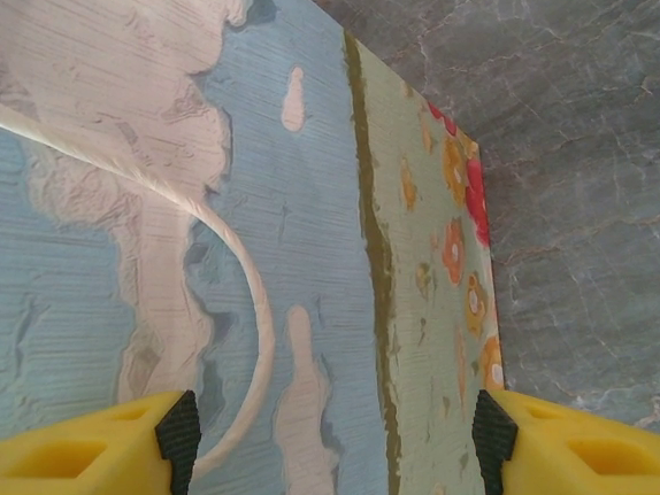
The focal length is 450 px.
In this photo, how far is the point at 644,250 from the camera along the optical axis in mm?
224

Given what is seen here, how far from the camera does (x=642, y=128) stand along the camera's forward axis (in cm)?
23.0

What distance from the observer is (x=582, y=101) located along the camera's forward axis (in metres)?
0.25

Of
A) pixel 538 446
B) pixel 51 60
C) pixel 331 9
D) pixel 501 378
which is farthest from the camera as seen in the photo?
pixel 331 9

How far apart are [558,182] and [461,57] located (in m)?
0.11

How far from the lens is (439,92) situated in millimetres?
305

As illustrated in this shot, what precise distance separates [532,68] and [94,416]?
0.938 ft

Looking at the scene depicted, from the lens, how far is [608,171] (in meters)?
0.24

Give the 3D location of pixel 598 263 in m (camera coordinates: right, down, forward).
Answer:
(0.143, 0.009, 0.236)

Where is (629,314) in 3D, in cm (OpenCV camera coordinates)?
(15.2, 3.4, 22.5)

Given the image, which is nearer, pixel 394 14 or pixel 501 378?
pixel 501 378

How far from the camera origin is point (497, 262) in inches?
10.59

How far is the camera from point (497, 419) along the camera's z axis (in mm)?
81

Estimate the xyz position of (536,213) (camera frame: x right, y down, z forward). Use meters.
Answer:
(0.120, -0.020, 0.258)

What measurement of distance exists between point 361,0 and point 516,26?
0.14 meters

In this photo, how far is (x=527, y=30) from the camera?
27.2 cm

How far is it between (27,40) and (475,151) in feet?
0.78

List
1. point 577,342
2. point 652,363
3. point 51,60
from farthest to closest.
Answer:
point 577,342 → point 652,363 → point 51,60

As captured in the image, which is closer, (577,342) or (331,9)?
(577,342)

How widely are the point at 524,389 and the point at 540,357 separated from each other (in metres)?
0.02

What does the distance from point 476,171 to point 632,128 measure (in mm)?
82

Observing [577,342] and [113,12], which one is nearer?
[113,12]

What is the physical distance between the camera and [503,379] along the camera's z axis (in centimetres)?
26.1
